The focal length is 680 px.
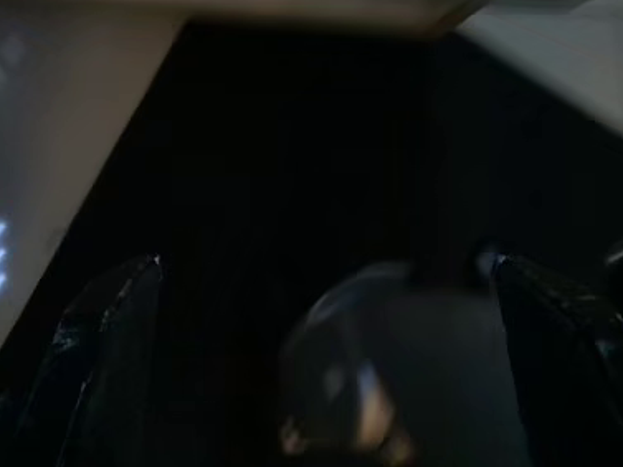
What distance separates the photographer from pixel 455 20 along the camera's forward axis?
31.63 inches

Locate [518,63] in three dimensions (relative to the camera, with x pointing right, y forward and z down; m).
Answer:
(0.272, 0.887, -0.225)

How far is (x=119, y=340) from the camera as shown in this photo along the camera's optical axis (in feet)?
0.278

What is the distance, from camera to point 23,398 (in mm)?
74

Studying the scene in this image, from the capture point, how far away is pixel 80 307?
0.088m

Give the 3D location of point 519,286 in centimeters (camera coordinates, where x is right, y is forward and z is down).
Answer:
(3.1, 10.4, 0.8)

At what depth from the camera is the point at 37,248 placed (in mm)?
670

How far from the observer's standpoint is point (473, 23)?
88.3 cm

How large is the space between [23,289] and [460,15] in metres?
0.570

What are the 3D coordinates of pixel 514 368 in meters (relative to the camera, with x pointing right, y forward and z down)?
(0.030, 0.103, 0.020)

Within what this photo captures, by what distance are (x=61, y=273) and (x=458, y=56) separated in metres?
0.552

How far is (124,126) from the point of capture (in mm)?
729

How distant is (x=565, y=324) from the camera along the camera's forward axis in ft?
0.294

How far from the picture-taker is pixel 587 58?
36.51 inches

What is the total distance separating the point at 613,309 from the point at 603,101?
92.6 cm
